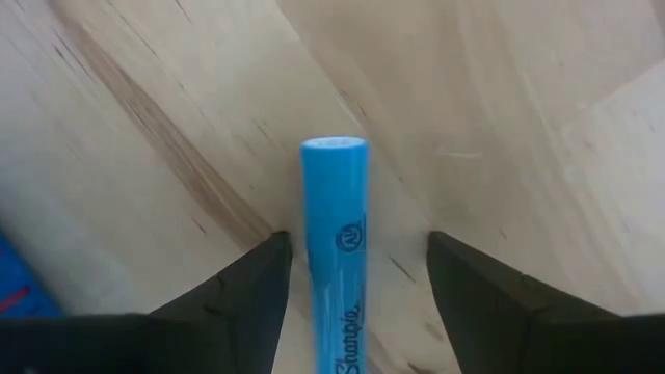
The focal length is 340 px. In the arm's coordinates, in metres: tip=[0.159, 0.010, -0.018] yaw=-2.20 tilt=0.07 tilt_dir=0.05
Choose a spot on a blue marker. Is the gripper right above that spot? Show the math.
Blue marker: pixel (334, 156)
Spot straight below the gripper: (361, 246)
Offset right in the image ~ -0.008 m
Offset up in the image ~ 0.034 m
Image right, in the arm's axes = (cos(yaw), sin(yaw)) = (cos(-2.20), sin(-2.20)) = (-0.589, -0.808)
Image up, in the arm's axes = (-sin(yaw), cos(yaw)) = (0.808, -0.589)
Move = offset right * image right + offset up * image up = -0.008 * (-0.589, -0.808) + 0.034 * (0.808, -0.589) = (0.032, -0.014) m
Goal = tip + move = (0.159, 0.010) + (0.032, -0.014) = (0.191, -0.004) m
Distance to move = sqrt(0.032**2 + (-0.014)**2) = 0.035 m
Lined up (within 0.02 m)? 0.035 >= 0.02, so no
